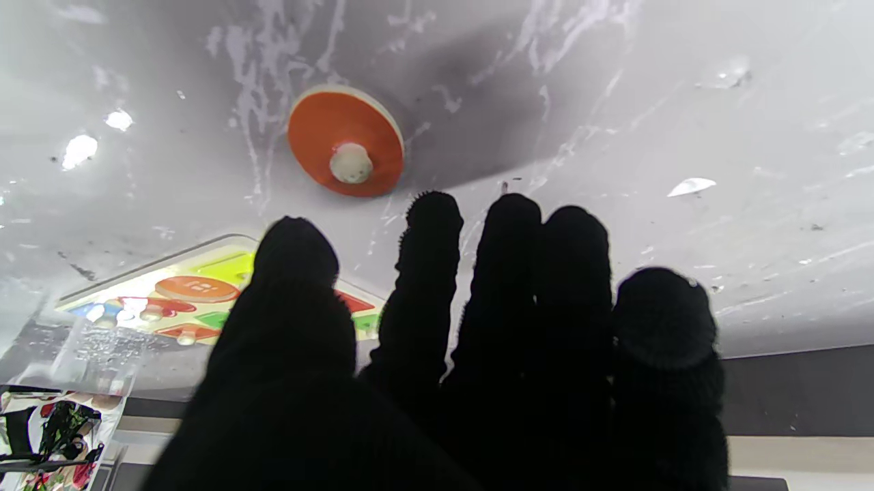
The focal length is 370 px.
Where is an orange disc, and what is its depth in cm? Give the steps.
Pixel: (338, 118)
Edge pixels: (289, 121), (403, 159)
Size in pixels = √((403 - 289)² + (159 - 121)²) = 120 px
Physical size ≈ 3.8 cm
Distance from the camera = focal length × physical size / size in pixels = 370 × 3.8 / 120 = 11.7 cm
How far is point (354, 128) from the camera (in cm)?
11.8
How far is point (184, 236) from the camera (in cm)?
18.8
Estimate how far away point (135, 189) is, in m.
0.153
